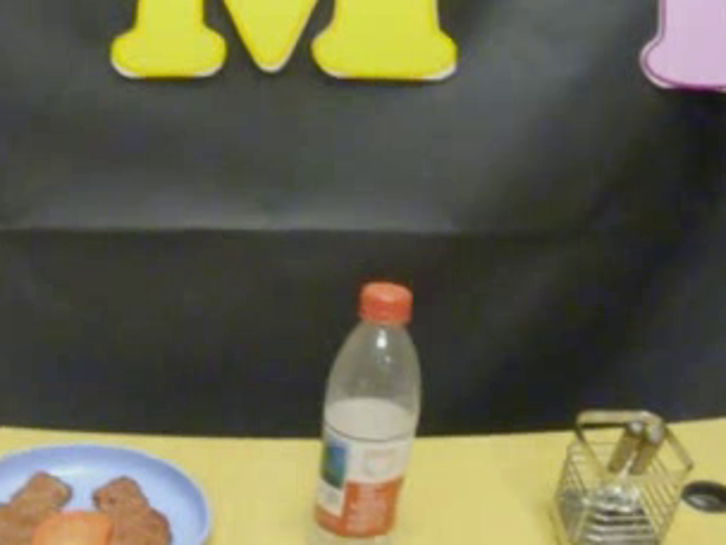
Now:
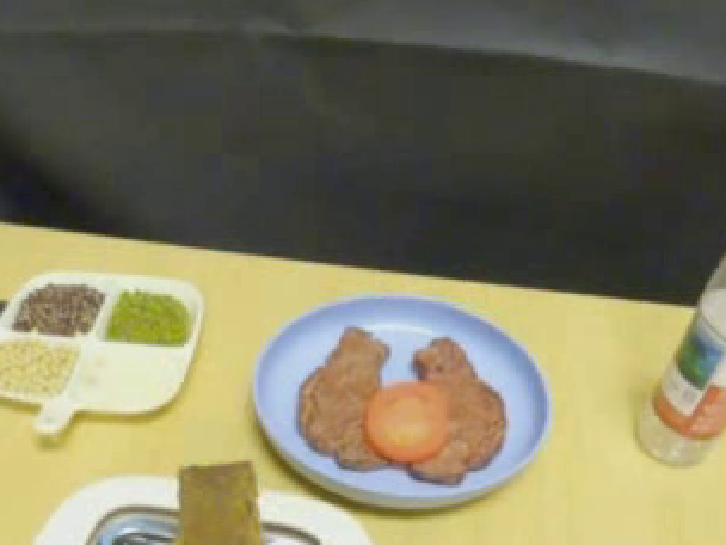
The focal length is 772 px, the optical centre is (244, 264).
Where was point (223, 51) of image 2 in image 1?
out of view
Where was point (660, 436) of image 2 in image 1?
[332, 543]
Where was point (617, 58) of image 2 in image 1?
[289, 219]
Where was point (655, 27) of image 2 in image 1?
[323, 185]
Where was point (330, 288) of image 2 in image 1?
[24, 442]
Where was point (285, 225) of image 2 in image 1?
[6, 398]
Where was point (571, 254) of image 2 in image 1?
[278, 407]
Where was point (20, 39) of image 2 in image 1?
out of view
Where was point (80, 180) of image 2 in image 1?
out of view
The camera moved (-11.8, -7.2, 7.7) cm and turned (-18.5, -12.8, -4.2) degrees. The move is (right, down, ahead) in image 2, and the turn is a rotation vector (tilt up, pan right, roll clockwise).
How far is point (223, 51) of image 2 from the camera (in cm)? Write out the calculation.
Same point in image 1: out of view, so can't triangulate
Estimated depth: about 70.2 cm
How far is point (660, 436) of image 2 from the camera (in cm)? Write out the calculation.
Same point in image 1: (332, 543)
Lens distortion: too large to triangulate
Estimated depth: about 46.1 cm
